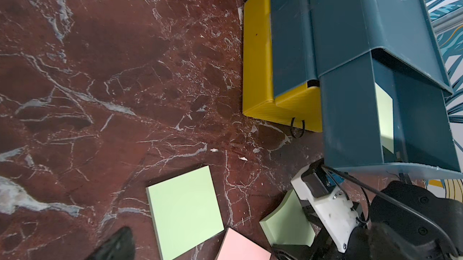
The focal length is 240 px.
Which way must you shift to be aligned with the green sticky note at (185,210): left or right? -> Left
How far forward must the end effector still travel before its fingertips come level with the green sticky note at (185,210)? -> 13.7 cm
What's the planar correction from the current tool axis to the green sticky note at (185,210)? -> Left: 7.9 cm and down: 15.2 cm
